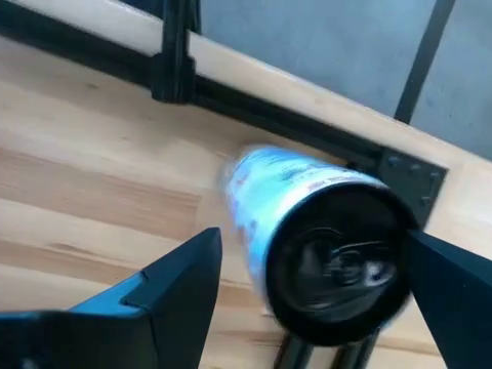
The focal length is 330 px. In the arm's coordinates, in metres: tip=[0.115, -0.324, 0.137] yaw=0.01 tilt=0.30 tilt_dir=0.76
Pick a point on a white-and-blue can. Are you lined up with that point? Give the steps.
White-and-blue can: pixel (324, 241)
Spot straight below the gripper: (319, 241)
Offset right in the picture ~ 0.001 m
Offset up in the picture ~ -0.001 m
Picture right, in the arm's axes = (cos(yaw), sin(yaw)) = (cos(0.01), sin(0.01)) = (1.000, 0.010)
Picture up, in the arm's axes = (-sin(yaw), cos(yaw)) = (-0.010, 1.000)
Move = offset right * picture right + offset up * picture up = 0.001 * (1.000, 0.010) + (-0.001) * (-0.010, 1.000) = (0.001, -0.001) m
Target = tip + move = (0.115, -0.324) + (0.001, -0.001) = (0.116, -0.325) m
Distance to move = sqrt(0.001**2 + (-0.001)**2) = 0.001 m
Lined up (within 0.02 m)? 0.001 < 0.02, so yes
